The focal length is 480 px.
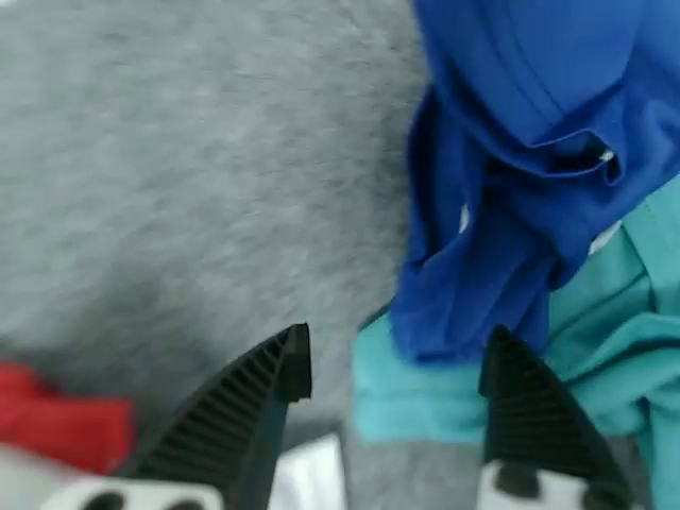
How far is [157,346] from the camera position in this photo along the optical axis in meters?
0.23

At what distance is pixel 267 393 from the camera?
0.10 meters

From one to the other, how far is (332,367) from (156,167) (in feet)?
0.43

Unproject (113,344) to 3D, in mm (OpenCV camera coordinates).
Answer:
(-111, 44, 237)

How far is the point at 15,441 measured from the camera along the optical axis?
0.21m

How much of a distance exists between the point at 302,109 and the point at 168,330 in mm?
125

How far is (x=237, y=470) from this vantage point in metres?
0.09

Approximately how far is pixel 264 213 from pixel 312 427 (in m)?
0.10

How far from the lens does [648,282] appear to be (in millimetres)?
193

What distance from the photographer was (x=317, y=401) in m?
0.22

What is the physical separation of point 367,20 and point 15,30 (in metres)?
0.19

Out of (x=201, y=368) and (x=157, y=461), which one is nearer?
(x=157, y=461)

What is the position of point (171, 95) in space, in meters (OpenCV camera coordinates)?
(-0.084, -0.081, 0.243)

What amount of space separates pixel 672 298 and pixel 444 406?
0.323 feet

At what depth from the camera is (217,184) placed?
0.774ft

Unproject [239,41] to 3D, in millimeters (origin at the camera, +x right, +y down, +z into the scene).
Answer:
(-49, -107, 240)

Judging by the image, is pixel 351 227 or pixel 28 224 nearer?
pixel 351 227

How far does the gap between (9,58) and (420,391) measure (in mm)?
276

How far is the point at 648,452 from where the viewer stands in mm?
185

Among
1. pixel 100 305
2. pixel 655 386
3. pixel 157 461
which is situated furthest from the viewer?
pixel 100 305

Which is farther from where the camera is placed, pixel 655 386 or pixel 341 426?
pixel 341 426

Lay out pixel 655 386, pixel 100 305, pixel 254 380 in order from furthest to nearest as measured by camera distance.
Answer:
pixel 100 305 → pixel 655 386 → pixel 254 380

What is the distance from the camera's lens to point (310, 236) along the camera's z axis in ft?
0.74
